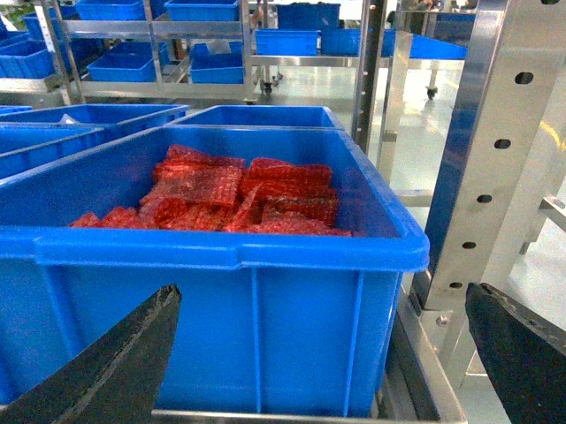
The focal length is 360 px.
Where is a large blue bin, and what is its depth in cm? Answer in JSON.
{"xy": [28, 152], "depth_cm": 48.0}
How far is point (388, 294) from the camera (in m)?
0.231
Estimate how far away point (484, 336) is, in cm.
9.4
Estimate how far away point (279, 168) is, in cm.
56.8
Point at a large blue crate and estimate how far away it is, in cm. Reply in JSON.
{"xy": [299, 117], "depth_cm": 110.0}
